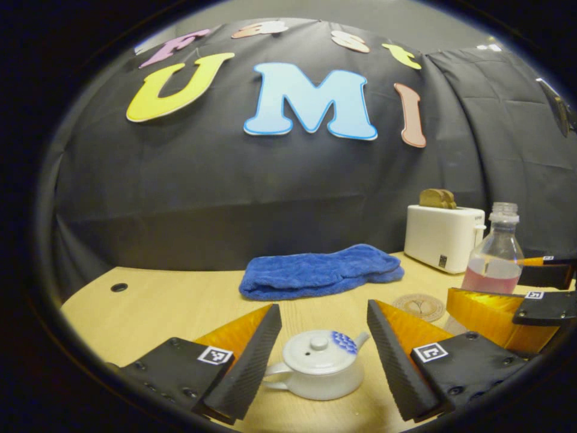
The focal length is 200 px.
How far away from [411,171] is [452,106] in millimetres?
499

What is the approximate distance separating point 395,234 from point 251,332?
59.7 centimetres

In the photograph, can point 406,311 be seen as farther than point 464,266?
No

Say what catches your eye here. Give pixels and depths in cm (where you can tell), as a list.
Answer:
- round coaster (419, 307): 23.7 cm
- table (164, 300)
- folded blue towel (321, 270): 41.0 cm
- bottle (495, 258)
- white teapot (318, 366): 10.6 cm

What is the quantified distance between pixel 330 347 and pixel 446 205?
458 mm

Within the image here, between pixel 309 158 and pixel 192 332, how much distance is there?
51.0 centimetres

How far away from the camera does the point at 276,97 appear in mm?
454

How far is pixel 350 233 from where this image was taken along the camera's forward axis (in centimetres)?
53.5

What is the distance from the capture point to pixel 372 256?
1.501ft

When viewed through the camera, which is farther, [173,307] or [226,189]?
[226,189]

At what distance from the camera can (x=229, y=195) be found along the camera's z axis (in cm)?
47.2

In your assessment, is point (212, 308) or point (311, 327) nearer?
point (311, 327)

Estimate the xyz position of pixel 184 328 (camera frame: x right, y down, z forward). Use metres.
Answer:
(-0.183, 0.201, 0.231)

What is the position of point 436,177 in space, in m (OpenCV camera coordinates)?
(0.540, -0.175, 0.544)

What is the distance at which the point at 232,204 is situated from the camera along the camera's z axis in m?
0.476

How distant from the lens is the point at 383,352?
0.073m

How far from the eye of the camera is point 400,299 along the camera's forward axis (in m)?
0.281

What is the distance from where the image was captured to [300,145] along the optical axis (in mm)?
482
